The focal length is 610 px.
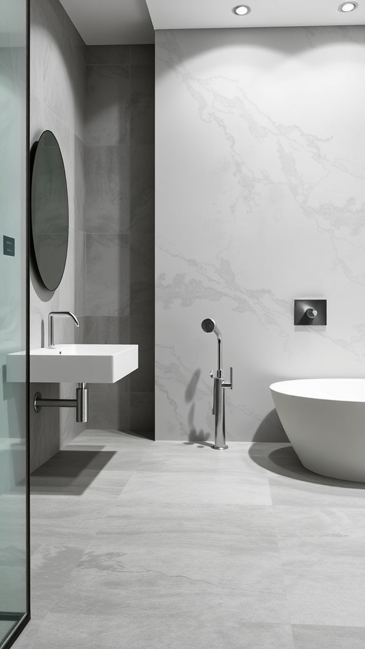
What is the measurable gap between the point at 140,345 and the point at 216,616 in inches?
105

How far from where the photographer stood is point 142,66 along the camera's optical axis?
423 centimetres

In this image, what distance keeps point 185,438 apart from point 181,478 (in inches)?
32.4

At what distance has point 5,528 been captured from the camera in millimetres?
1522

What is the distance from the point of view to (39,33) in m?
3.25

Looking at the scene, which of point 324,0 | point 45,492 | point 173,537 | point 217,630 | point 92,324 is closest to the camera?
point 217,630

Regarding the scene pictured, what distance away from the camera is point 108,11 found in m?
3.74

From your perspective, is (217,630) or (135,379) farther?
(135,379)

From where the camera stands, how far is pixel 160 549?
219 centimetres

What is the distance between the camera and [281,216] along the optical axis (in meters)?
3.82

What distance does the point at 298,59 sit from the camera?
3.78 meters

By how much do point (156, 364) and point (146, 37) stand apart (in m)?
2.22

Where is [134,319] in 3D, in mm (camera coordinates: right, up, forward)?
(-335, 38, 4246)

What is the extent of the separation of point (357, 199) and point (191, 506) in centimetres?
220

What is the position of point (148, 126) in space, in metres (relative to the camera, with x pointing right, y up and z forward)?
(-0.24, 1.38, 4.21)

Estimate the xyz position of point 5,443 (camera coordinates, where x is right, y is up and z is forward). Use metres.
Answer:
(-0.44, -0.30, 1.52)

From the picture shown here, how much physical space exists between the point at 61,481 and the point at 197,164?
2.09m

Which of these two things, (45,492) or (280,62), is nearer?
(45,492)

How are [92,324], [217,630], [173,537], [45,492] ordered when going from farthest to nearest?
[92,324], [45,492], [173,537], [217,630]

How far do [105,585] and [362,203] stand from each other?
2.80 m

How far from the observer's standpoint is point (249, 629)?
65.1 inches

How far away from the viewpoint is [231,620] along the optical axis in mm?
1695

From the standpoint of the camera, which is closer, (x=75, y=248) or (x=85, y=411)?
(x=85, y=411)
